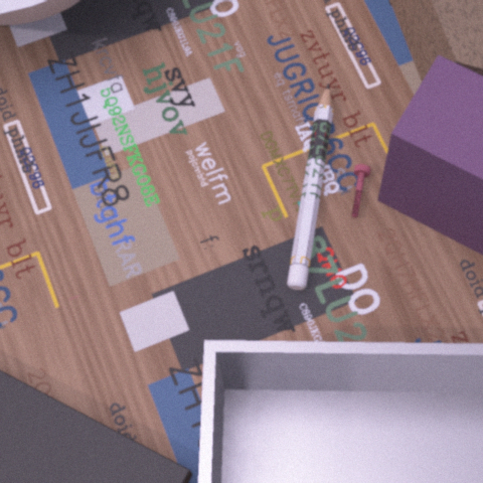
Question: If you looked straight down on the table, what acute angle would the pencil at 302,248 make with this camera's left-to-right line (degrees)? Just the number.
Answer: 80

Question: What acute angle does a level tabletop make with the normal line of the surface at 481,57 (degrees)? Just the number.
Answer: 48

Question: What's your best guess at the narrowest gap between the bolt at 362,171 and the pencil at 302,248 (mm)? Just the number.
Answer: 13

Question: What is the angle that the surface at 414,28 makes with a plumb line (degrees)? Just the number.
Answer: 0

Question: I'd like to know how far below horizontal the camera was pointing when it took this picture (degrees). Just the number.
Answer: 69

